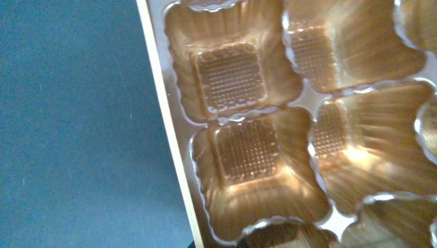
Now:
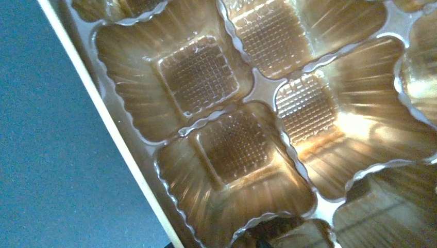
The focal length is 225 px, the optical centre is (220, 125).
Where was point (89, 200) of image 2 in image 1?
out of view
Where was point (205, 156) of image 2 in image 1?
moved
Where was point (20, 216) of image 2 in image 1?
out of view
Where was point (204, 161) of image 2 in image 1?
moved
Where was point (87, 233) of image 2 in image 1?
out of view
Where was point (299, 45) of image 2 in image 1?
moved
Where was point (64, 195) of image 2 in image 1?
out of view
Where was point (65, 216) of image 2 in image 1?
out of view
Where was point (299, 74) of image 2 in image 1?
moved
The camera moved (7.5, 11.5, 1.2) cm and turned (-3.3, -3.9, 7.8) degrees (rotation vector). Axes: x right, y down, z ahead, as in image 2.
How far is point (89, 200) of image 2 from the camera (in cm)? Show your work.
Same point in image 1: out of view, so can't triangulate
Estimated depth ~ 13.2 cm
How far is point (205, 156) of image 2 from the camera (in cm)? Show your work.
Same point in image 1: it moved, so can't triangulate
Estimated depth ~ 10.6 cm
